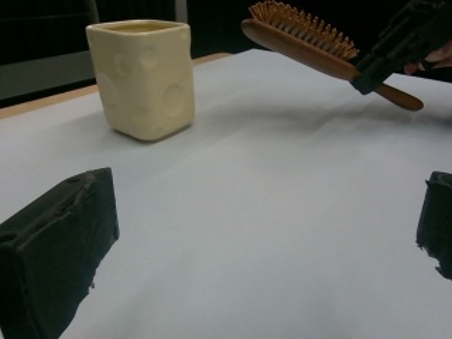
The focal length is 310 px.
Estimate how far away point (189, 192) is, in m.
0.259
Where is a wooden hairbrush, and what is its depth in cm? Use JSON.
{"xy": [281, 28], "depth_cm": 33.0}
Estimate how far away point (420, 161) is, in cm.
31.0
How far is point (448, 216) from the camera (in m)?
0.077
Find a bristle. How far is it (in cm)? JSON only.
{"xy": [300, 28], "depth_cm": 33.5}
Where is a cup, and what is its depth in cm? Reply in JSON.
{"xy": [140, 48], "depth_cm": 27.3}
